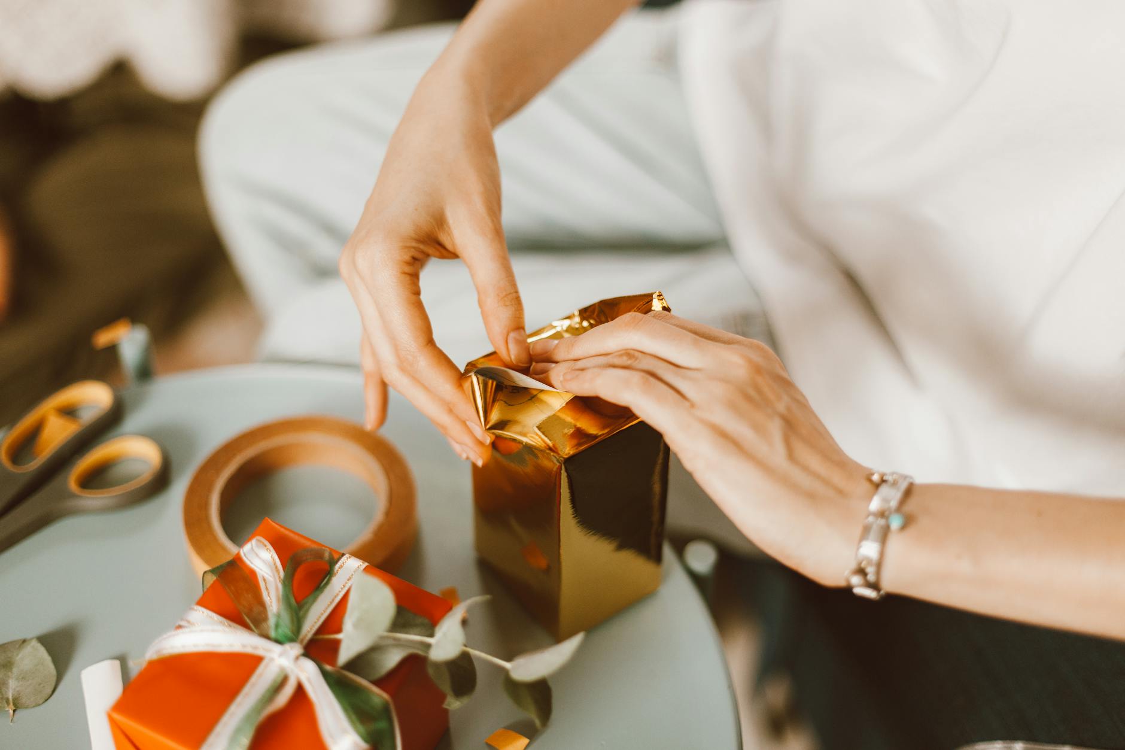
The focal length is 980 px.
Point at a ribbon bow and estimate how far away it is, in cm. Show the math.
Position in the image: (285, 651)
Opposite edges: (213, 570), (382, 748)
Span in pixels = √((382 - 213)² + (748 - 570)²) = 245 px
Actual span ≈ 9.8 cm
Distance = focal length · actual span / span in pixels = 980 · 9.8 / 245 = 39.2 cm
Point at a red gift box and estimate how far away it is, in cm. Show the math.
Position in the image: (221, 678)
Opposite edges: (109, 711), (447, 610)
Span in pixels = √((447 - 109)² + (711 - 610)²) = 353 px
Actual span ≈ 14.0 cm
Distance = focal length · actual span / span in pixels = 980 · 14.0 / 353 = 38.9 cm
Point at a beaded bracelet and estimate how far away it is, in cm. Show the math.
Position in the image: (878, 531)
Opposite edges: (860, 596), (894, 472)
Span in pixels = √((894 - 860)² + (596 - 472)²) = 129 px
Actual span ≈ 5.2 cm
Distance = focal length · actual span / span in pixels = 980 · 5.2 / 129 = 39.5 cm
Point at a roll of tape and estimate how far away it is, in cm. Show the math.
Position in the image: (294, 453)
Opposite edges: (188, 486), (413, 484)
Span in pixels = √((413 - 188)² + (486 - 484)²) = 225 px
Actual span ≈ 11.7 cm
Distance = focal length · actual span / span in pixels = 980 · 11.7 / 225 = 51.0 cm
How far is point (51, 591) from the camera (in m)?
0.495
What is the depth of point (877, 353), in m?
0.556
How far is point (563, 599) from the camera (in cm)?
45.7
